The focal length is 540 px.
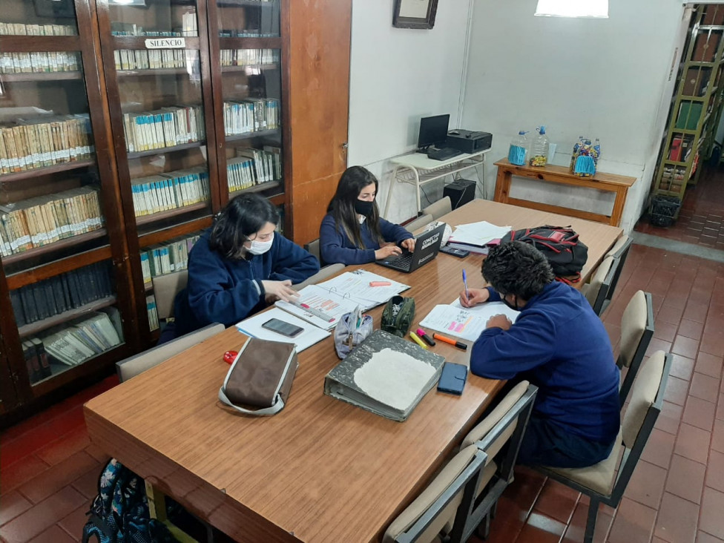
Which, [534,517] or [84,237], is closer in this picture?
[534,517]

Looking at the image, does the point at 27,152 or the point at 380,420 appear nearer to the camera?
the point at 380,420

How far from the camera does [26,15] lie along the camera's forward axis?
2301 mm

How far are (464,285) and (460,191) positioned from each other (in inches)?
126

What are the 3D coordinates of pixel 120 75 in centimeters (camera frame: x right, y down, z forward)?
(-120, -98, 271)

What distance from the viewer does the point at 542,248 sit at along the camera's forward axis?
2.54 meters

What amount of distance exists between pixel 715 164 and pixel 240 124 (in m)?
7.94

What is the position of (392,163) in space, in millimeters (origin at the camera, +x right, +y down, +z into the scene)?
(282, -989, 4969)

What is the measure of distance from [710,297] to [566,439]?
3121mm

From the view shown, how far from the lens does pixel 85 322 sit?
2.88 metres

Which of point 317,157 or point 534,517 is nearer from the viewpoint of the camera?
point 534,517

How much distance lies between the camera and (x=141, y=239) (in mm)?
2922

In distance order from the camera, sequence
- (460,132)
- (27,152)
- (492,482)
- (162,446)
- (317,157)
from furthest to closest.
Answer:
(460,132) > (317,157) > (27,152) > (492,482) > (162,446)

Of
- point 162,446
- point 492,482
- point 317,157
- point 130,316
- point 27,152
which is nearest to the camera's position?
point 162,446

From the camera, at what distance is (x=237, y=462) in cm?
140

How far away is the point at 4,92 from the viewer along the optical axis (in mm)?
2348

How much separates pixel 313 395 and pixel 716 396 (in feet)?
8.28

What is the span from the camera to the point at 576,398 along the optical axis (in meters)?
1.83

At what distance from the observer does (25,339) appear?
2611mm

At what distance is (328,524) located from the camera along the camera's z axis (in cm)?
123

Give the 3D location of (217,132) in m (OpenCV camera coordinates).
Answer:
(-0.85, -0.82, 3.20)

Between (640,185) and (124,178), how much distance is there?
4625 millimetres

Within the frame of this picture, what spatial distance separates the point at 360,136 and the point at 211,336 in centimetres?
295
